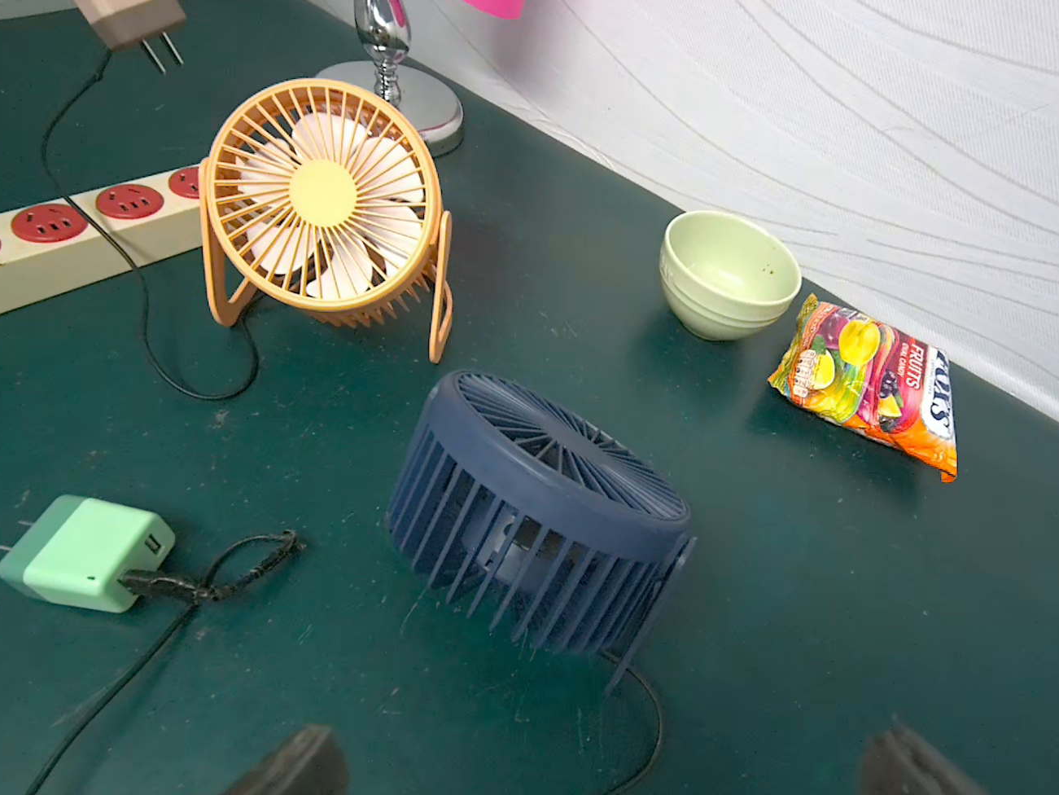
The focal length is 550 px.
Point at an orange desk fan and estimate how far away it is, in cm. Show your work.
Pixel: (323, 213)
Opposite edges: (313, 316), (354, 86)
Apparent size = √((354 − 313)² + (316 − 86)²) = 234 px
Actual size ≈ 13.8 cm
Distance from the camera = focal length × actual size / apparent size = 550 × 13.8 / 234 = 32.4 cm
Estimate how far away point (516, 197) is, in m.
0.554
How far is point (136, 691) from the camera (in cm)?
24.5
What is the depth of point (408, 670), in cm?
27.5
